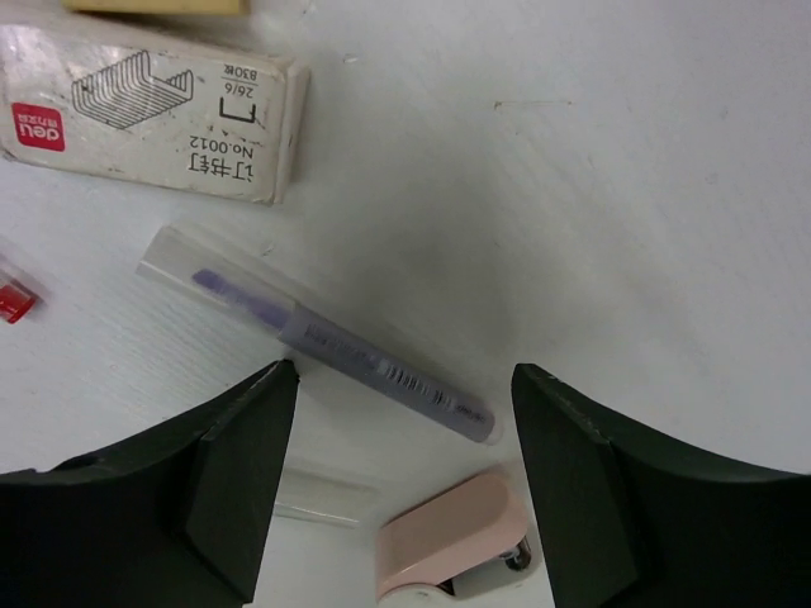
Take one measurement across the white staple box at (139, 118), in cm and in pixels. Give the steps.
Physical span ≈ 2.9 cm
Edge pixels: (127, 180), (156, 34)
Span in pixels = √((156 − 127)² + (180 − 34)²) = 149 px
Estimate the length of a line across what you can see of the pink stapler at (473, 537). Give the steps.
Physical span ≈ 5.7 cm
Edge pixels: (376, 571), (527, 519)
Span in pixels = √((527 − 376)² + (571 − 519)²) = 160 px
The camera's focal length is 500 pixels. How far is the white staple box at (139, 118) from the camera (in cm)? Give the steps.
Depth = focal length × physical span / span in pixels = 500 × 2.9 / 149 = 9.7 cm
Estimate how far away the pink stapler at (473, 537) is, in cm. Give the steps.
Depth = focal length × physical span / span in pixels = 500 × 5.7 / 160 = 17.8 cm
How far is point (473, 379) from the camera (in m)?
0.158
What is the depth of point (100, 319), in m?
0.135
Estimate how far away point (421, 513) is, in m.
0.183
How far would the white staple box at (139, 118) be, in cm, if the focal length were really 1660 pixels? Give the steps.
Depth = focal length × physical span / span in pixels = 1660 × 2.9 / 149 = 32.3 cm
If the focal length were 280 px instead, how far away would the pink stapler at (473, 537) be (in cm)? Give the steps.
Depth = focal length × physical span / span in pixels = 280 × 5.7 / 160 = 10.0 cm
